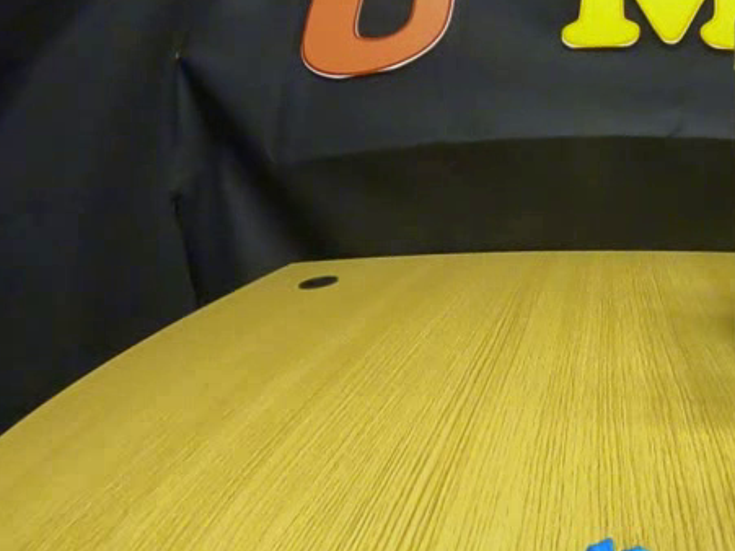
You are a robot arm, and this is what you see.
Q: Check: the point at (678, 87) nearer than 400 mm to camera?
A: no
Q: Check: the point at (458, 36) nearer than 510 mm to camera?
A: no
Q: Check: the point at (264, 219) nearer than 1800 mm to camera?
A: yes
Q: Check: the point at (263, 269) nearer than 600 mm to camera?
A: no
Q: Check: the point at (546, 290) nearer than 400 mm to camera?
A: no
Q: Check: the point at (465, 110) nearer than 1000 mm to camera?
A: yes
